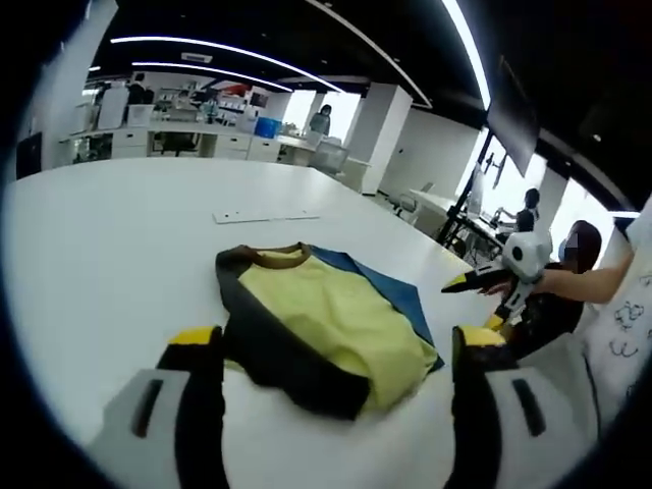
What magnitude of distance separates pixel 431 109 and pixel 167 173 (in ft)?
18.559

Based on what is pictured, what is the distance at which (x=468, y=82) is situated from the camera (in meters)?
2.380

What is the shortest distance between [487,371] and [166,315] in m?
0.301

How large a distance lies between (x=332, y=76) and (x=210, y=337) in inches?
241.10

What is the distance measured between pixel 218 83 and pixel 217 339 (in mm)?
7313

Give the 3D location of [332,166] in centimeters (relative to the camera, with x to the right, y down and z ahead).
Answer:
(-3.9, -94.9, 270.4)

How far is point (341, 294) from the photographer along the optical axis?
13.52 inches

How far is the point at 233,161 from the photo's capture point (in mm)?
883

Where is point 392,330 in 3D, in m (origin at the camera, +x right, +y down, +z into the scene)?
(0.067, 0.107, 0.230)

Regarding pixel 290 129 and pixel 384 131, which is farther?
pixel 290 129

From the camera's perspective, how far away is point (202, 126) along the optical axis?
6.569ft

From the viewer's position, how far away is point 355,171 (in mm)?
3824

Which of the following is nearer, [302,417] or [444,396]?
[302,417]

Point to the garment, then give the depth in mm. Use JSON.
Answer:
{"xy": [323, 326], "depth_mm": 222}

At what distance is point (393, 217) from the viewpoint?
0.906 metres

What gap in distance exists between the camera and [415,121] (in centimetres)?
460.0

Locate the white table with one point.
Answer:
(113, 233)

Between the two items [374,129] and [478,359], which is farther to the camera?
[374,129]

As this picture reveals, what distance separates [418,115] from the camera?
4.514 metres
